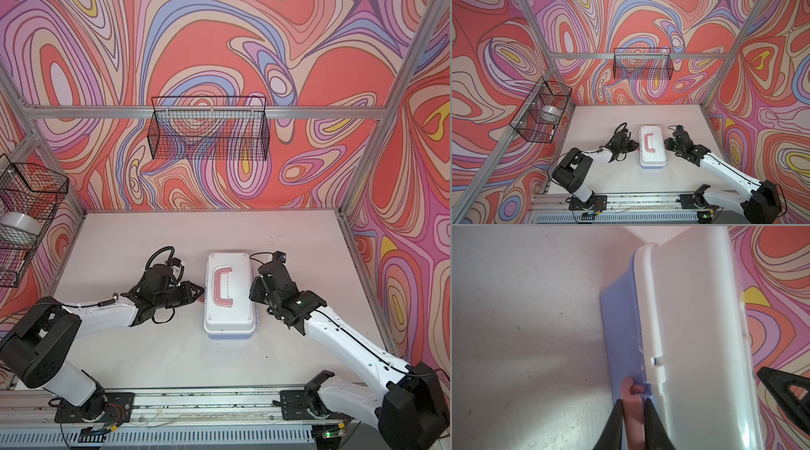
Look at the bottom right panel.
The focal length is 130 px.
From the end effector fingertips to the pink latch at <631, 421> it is 11 mm.
